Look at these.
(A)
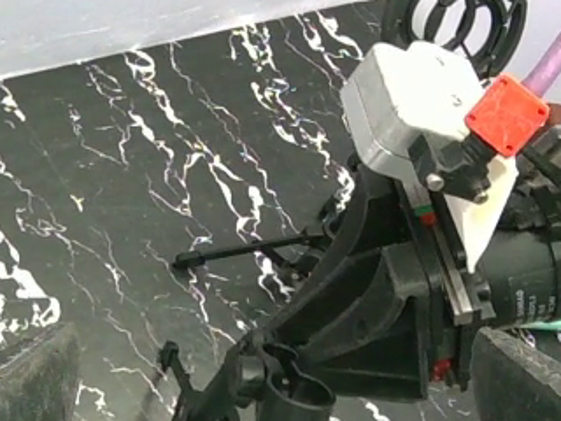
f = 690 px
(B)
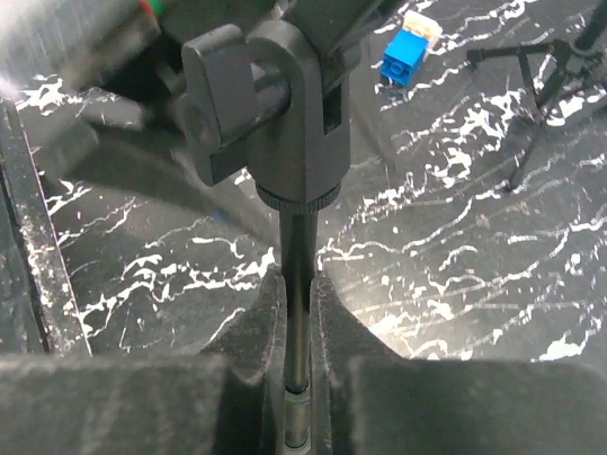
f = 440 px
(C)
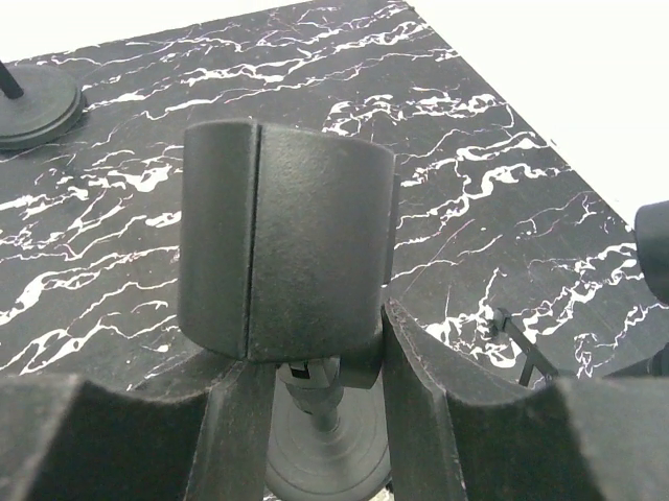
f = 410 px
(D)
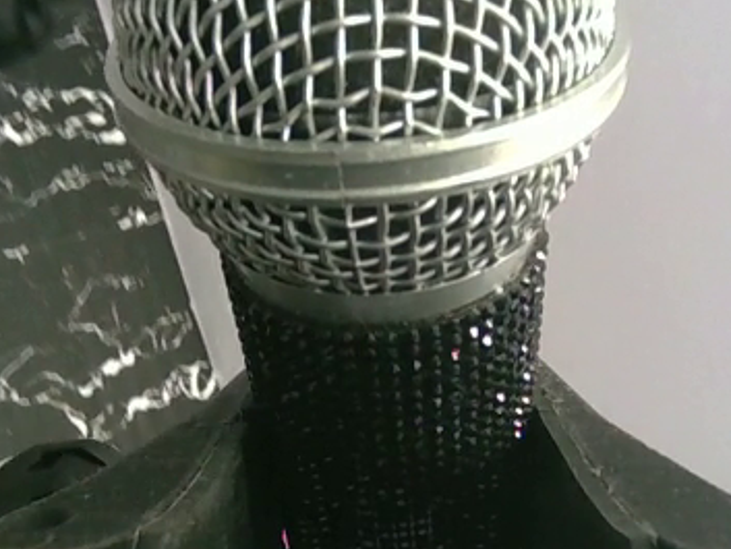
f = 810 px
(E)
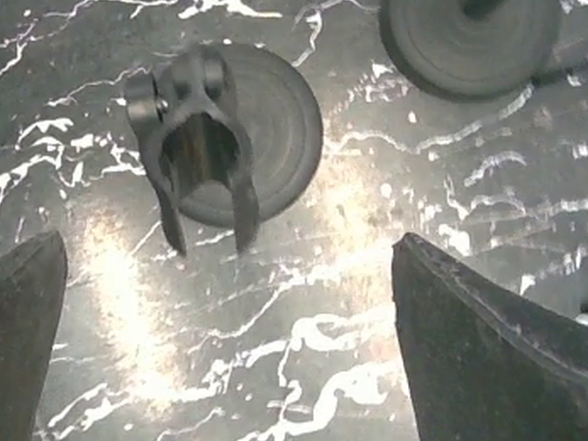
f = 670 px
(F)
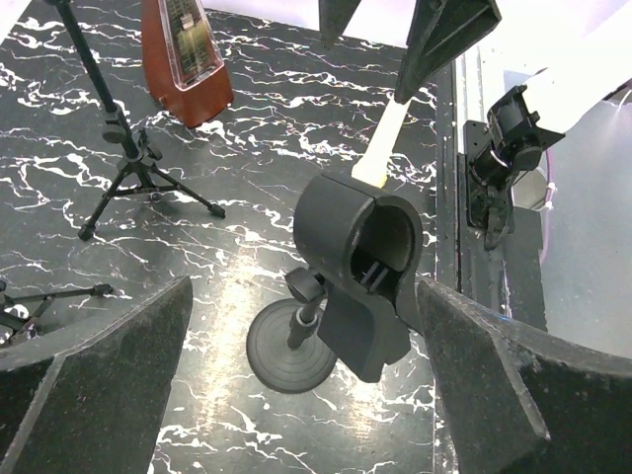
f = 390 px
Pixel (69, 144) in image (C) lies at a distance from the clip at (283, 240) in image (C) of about 447 mm.
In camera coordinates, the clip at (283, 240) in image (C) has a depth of 67 mm.
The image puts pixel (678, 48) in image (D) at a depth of 435 mm.
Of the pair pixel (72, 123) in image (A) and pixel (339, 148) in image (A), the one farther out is pixel (339, 148) in image (A).
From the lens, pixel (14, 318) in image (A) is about 485 mm away.
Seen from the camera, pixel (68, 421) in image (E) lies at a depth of 419 mm.
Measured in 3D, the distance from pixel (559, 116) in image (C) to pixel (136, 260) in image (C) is 452 mm.
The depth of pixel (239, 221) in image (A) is 611 mm.
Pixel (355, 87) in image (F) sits 649 mm from the camera.
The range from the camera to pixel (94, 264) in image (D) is 585 mm.
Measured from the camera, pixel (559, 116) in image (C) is 441 mm away.
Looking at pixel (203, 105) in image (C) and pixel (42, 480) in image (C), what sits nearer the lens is pixel (42, 480) in image (C).
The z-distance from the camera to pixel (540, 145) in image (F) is 483 mm.
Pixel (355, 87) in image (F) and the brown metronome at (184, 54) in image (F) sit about 285 mm from each other.
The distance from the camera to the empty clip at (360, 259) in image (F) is 194 mm.
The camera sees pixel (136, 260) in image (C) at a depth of 351 mm.
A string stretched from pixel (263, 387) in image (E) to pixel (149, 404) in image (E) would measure 72 mm.
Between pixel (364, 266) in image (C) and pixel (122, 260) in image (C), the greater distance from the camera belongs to pixel (122, 260) in image (C).
